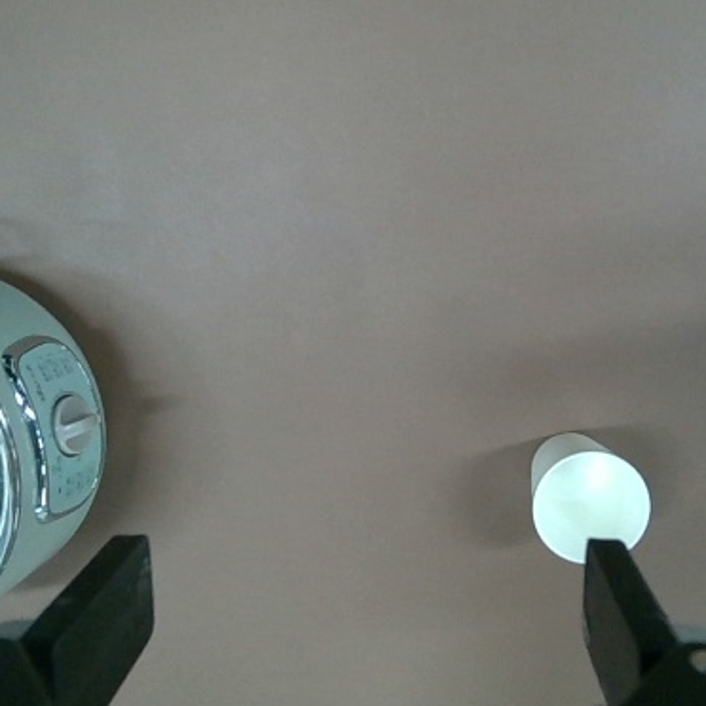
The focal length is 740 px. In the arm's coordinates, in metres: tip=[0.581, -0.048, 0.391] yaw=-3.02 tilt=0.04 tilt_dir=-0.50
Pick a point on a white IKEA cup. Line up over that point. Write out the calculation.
White IKEA cup: at (587, 492)
Where the gripper would land: (419, 348)
Gap right in the picture ≈ 0.111 m
Gap up in the picture ≈ -0.087 m
Picture right, in the arm's axes = (cos(yaw), sin(yaw)) = (cos(-3.02), sin(-3.02)) = (-0.993, -0.121)
Picture up, in the arm's axes = (-sin(yaw), cos(yaw)) = (0.121, -0.993)
Move = gap right × picture right + gap up × picture up = 0.111 × (-0.993, -0.121) + (-0.087) × (0.121, -0.993) = (-0.121, 0.073) m
Goal = tip + move = (0.581, -0.048) + (-0.121, 0.073) = (0.460, 0.025) m
Length of the move = √((-0.121)² + 0.073²) = 0.141 m
Lined up to begin with (within 0.02 m)? 0.141 ≥ 0.02, so no
